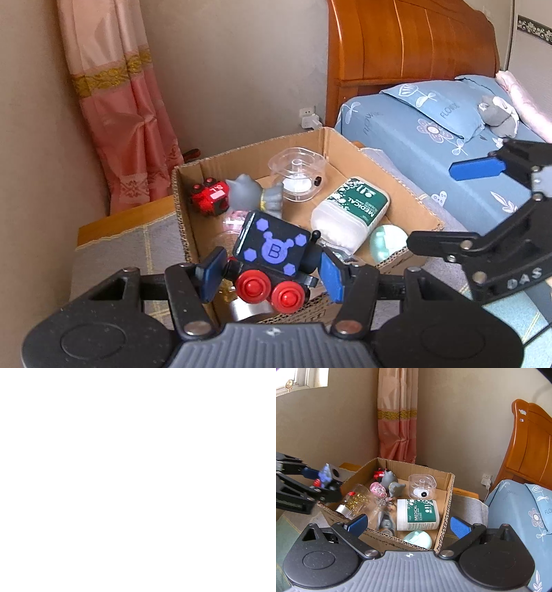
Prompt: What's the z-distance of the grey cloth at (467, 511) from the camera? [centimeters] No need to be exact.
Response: roughly 34 cm

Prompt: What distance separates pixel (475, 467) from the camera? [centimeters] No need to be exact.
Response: roughly 98 cm

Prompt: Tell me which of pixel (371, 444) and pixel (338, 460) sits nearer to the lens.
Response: pixel (338, 460)

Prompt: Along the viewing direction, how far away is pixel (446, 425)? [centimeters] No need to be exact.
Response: roughly 87 cm

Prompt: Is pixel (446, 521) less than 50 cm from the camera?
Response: yes

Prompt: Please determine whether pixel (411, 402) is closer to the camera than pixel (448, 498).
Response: no

